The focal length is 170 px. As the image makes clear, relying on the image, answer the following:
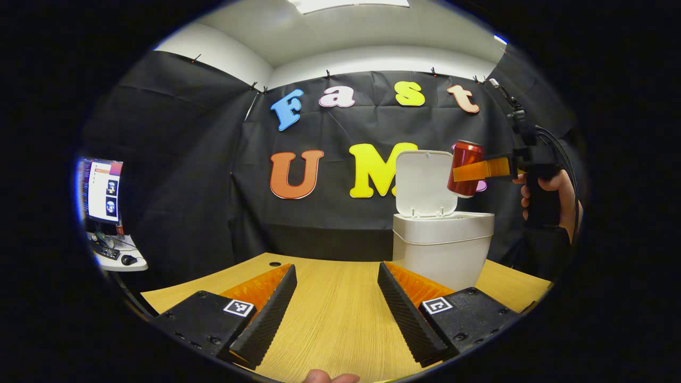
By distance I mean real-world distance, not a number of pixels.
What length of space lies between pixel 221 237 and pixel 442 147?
53.36 inches

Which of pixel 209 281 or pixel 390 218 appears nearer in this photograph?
pixel 209 281

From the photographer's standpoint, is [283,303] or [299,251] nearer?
[283,303]

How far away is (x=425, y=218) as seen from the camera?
1.392ft

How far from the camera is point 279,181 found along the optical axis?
2.979 ft

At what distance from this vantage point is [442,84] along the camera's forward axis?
778 mm

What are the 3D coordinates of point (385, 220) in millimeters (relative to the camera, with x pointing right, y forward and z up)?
(229, 790, -140)

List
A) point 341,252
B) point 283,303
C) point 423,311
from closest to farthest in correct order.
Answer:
point 423,311 < point 283,303 < point 341,252

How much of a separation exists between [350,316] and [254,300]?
14.95 inches

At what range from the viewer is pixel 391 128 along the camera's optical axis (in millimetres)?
857

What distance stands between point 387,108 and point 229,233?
4.139 ft

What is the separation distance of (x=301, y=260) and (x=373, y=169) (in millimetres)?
633

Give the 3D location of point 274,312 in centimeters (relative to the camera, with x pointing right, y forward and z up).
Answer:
(-4.1, 7.7, -8.5)

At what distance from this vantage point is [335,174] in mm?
873

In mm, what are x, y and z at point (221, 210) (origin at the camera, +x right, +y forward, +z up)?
(-661, 793, -99)

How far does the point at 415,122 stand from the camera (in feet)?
2.718

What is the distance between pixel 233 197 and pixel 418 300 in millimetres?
1028

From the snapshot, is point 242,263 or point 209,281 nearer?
point 209,281

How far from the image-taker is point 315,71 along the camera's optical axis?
3.506 ft

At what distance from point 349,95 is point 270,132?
0.580 m

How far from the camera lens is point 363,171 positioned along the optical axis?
84.9 cm

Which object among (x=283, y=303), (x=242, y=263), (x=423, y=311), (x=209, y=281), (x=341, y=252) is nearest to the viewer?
(x=423, y=311)

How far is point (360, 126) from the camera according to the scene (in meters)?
0.892
